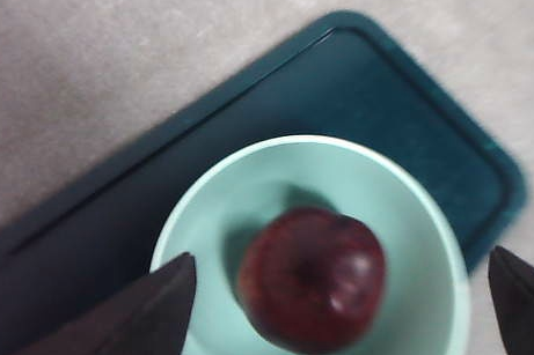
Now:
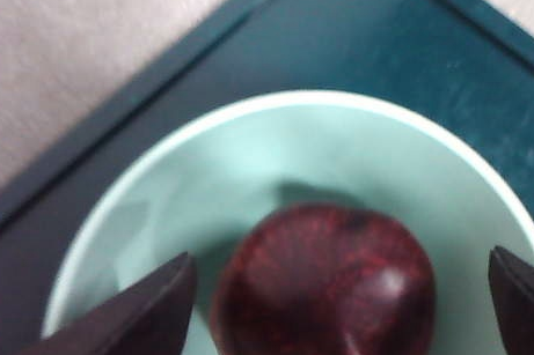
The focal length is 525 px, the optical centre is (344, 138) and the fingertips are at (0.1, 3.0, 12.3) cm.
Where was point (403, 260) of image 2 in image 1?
[369, 249]
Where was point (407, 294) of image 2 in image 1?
[371, 269]
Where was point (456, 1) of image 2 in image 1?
[420, 83]
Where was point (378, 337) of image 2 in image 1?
[351, 291]
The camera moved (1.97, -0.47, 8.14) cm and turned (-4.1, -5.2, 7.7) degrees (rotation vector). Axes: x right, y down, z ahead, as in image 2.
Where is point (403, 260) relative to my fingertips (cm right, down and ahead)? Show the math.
In image 1: (369, 249)
Lens distortion: small
With the camera's turn undone = (369, 249) rotated by (4.1, 5.2, -7.7) degrees = (429, 204)
Shift in y = 204 - 260 = -56 px
Pixels from centre = 204 - 138 = 66 px
Depth = (focal length * move down - pixels from centre * move ahead) / shift = (525 * (-0.47) - 66 * 8.14) / (-56) = (-246.75 - 537.24) / (-56) = -783.99 / (-56) = 14.0 cm
Right of the camera = (x - centre x) * depth / focal length = (403 - 344) * 14.0 / 525 = 1.6 cm
Down from the camera = (y - centre y) * depth / focal length = (260 - 138) * 14.0 / 525 = 3.3 cm
From the fingertips = (right, down, depth) - fingertips = (1.6, 3.3, 14.0) - (0.1, 3.0, 12.3) = (1.5, 0.3, 1.7) cm
Between the fingers? maybe
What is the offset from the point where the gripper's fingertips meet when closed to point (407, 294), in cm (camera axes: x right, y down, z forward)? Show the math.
In image 1: (371, 269)
Lens distortion: small
With the camera's turn undone = (371, 269) rotated by (4.1, 5.2, -7.7) degrees = (433, 223)
Shift in y = 223 - 294 = -71 px
Pixels from centre = 223 - 138 = 85 px
Depth = (focal length * move down - pixels from centre * move ahead) / shift = (525 * (-0.47) - 85 * 8.14) / (-71) = (-246.75 - 691.9) / (-71) = -938.65 / (-71) = 13.2 cm
Right of the camera = (x - centre x) * depth / focal length = (407 - 344) * 13.2 / 525 = 1.6 cm
Down from the camera = (y - centre y) * depth / focal length = (294 - 138) * 13.2 / 525 = 3.9 cm
From the fingertips = (right, down, depth) - fingertips = (1.6, 3.9, 13.2) - (0.1, 3.0, 12.3) = (1.5, 0.9, 0.9) cm
Between the fingers? maybe
